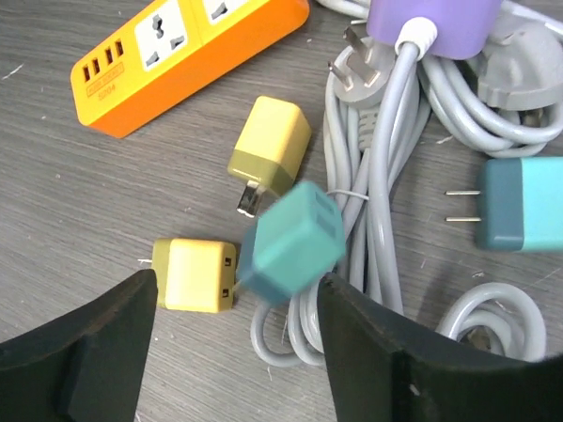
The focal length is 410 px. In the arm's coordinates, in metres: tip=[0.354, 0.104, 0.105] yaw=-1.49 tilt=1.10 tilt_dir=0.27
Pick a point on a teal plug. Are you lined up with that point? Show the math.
Teal plug: at (290, 241)
Going straight down, the gripper lands at: (291, 290)
Error right in the picture ≈ 0.017 m
Error up in the picture ≈ 0.016 m
Picture right, in the arm's axes = (cos(yaw), sin(yaw)) = (cos(-1.49), sin(-1.49)) = (0.081, -0.997)
Picture up, in the arm's axes = (-sin(yaw), cos(yaw)) = (0.997, 0.081)
Move = error right × picture right + error up × picture up = 0.017 × (0.081, -0.997) + 0.016 × (0.997, 0.081) = (0.017, -0.016) m
New position = tip + move = (0.354, 0.104) + (0.017, -0.016) = (0.371, 0.088) m
Length of the move = √(0.017² + (-0.016)²) = 0.023 m
Lined up (within 0.02 m)? 0.023 ≥ 0.02, so no
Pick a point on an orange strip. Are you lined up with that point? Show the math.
Orange strip: at (188, 48)
Going straight down, the gripper lands at: (291, 290)
Error right in the picture ≈ -0.044 m
Error up in the picture ≈ 0.133 m
Picture right, in the arm's axes = (cos(yaw), sin(yaw)) = (cos(-1.49), sin(-1.49)) = (0.081, -0.997)
Picture up, in the arm's axes = (-sin(yaw), cos(yaw)) = (0.997, 0.081)
Move = error right × picture right + error up × picture up = -0.044 × (0.081, -0.997) + 0.133 × (0.997, 0.081) = (0.129, 0.055) m
New position = tip + move = (0.354, 0.104) + (0.129, 0.055) = (0.483, 0.159) m
Length of the move = √(0.129² + 0.055²) = 0.140 m
Lined up (within 0.02 m)? 0.140 ≥ 0.02, so no
